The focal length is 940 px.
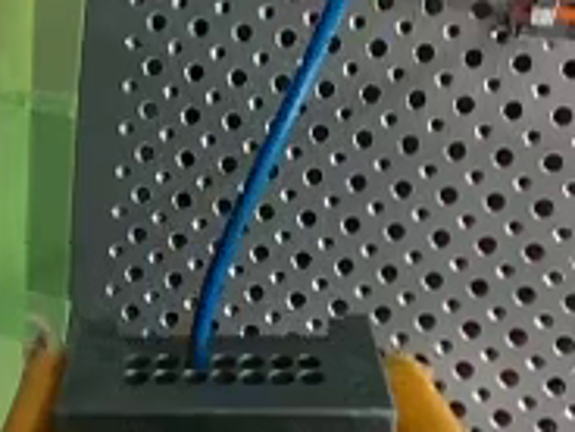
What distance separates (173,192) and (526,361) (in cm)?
17.9

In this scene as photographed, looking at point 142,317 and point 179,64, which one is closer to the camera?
point 179,64

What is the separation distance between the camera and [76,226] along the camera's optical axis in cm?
45.1

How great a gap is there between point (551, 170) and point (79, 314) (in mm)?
231

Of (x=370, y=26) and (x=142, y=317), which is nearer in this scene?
(x=370, y=26)

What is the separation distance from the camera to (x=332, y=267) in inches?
17.24

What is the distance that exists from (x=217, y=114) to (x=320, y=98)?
4.8 cm

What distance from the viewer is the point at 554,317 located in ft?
1.409

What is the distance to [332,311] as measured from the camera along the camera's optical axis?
17.53 inches

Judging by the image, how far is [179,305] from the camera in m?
0.452

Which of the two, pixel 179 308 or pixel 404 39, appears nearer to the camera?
pixel 404 39

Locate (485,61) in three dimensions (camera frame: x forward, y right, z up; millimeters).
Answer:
(411, 84, 66)

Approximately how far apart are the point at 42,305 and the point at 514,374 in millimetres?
229

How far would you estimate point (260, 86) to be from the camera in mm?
425

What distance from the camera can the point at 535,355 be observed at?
17.18 inches

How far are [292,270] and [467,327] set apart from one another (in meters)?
0.084

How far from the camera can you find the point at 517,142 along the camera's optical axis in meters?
0.416

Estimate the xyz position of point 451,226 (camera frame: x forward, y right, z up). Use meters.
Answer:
(0.427, 0.073, -0.005)

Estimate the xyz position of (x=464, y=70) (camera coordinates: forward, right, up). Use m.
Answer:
(0.413, 0.075, 0.062)

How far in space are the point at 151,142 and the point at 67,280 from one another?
82mm

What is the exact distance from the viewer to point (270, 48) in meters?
0.422
